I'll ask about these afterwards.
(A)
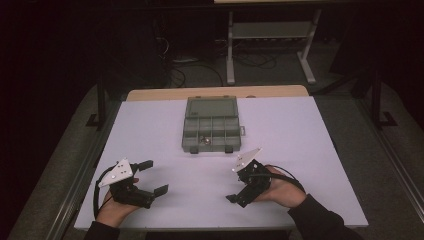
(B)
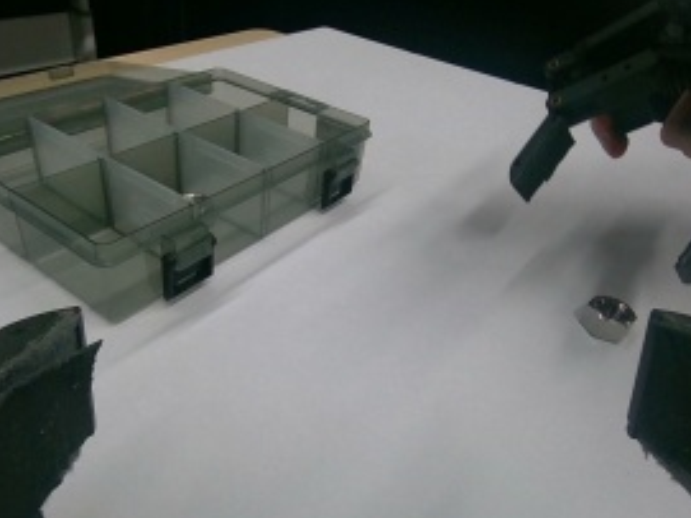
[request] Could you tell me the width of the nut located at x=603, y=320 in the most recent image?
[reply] I'd estimate 2.2 cm.
